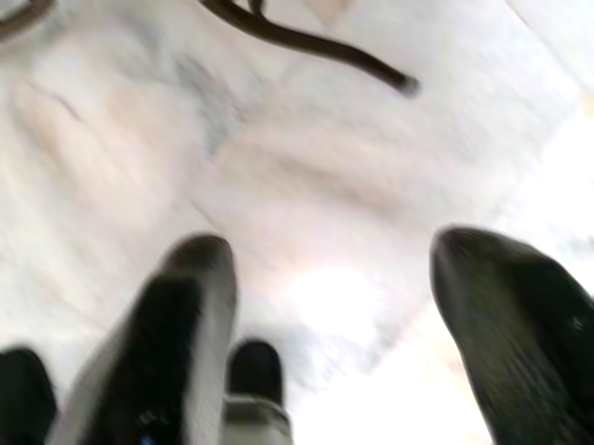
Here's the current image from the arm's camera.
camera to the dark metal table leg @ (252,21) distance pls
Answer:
~0.546 metres
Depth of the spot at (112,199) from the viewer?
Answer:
~0.668 metres
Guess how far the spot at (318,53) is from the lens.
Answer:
~0.596 metres
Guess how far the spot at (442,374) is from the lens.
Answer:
~0.645 metres
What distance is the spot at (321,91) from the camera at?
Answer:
~0.698 metres
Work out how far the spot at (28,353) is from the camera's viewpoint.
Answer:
~0.630 metres
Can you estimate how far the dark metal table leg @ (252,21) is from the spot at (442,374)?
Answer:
~0.465 metres
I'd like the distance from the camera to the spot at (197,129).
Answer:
~0.685 metres
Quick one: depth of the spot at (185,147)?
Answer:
~0.681 metres
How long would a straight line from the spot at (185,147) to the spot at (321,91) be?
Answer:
~0.194 metres
